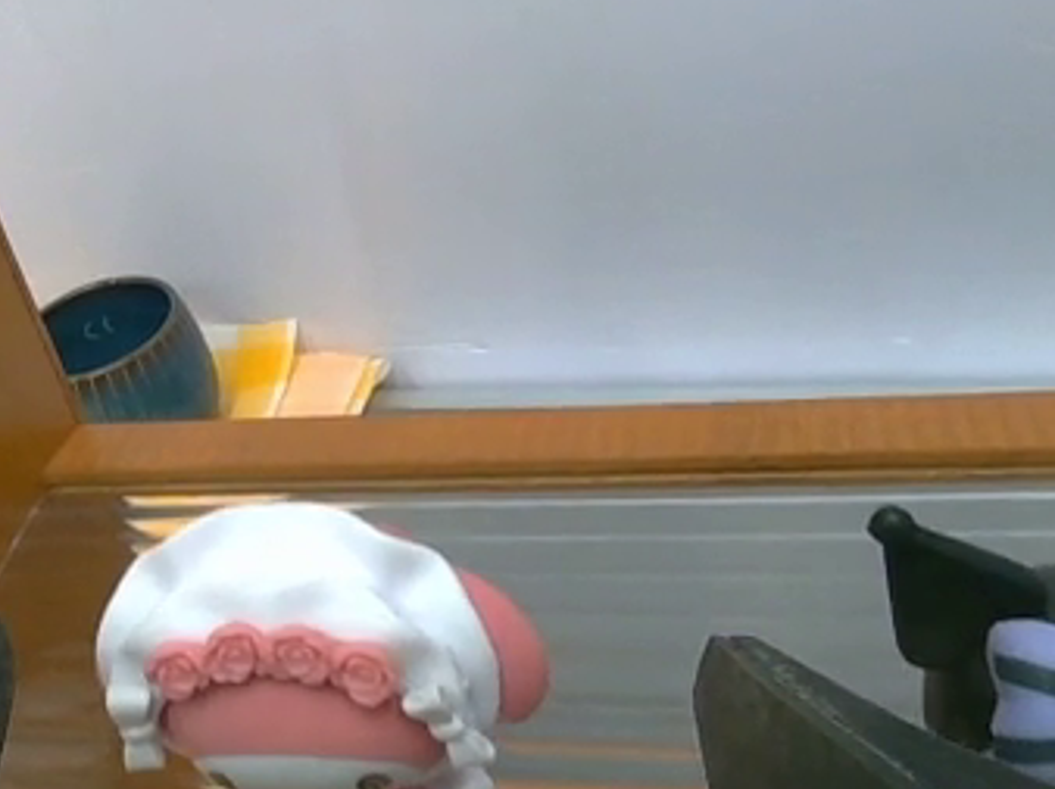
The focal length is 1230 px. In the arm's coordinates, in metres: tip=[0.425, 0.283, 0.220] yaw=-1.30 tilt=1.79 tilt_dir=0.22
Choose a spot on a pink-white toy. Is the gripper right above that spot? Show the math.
Pink-white toy: at (316, 681)
Going straight down, the gripper lands at: (344, 669)
Offset right in the picture: about -0.002 m
Offset up in the picture: about -0.005 m
Picture right, in the arm's axes = (cos(yaw), sin(yaw)) = (cos(-1.30), sin(-1.30)) = (0.267, -0.964)
Picture up, in the arm's axes = (-sin(yaw), cos(yaw)) = (0.964, 0.267)
Move = offset right * picture right + offset up * picture up = -0.002 * (0.267, -0.964) + (-0.005) * (0.964, 0.267) = (-0.005, 0.001) m
Goal = tip + move = (0.425, 0.283) + (-0.005, 0.001) = (0.420, 0.284) m
Length of the move = sqrt((-0.005)^2 + 0.001^2) = 0.005 m
Lined up (within 0.02 m)? 0.005 < 0.02, so yes
